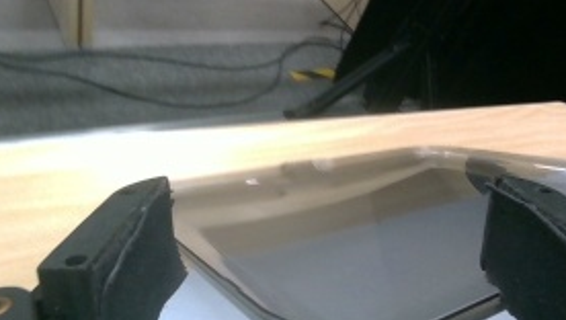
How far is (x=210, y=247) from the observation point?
0.209 metres

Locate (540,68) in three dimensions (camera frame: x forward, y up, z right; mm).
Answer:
(1200, 246, 695)

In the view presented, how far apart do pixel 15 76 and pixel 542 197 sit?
51.08 inches

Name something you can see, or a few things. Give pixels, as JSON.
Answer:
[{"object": "clear top panel", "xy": [343, 269]}]

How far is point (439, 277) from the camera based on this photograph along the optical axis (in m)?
0.221

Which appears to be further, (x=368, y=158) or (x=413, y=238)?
(x=368, y=158)

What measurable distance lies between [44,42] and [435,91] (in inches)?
45.98

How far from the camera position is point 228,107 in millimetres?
1338

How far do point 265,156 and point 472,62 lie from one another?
1272mm

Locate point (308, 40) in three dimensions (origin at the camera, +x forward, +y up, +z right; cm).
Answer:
(178.6, 47.6, 10.3)

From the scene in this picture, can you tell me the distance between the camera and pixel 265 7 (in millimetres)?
1858

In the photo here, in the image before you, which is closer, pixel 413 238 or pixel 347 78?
pixel 413 238

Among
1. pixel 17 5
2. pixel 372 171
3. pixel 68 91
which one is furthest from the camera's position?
pixel 17 5

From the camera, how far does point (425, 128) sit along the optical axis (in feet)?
1.210

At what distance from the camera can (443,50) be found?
134.9 centimetres

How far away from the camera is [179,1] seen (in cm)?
166.2

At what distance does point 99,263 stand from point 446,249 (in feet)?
0.705

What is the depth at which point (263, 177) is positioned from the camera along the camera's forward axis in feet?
0.874
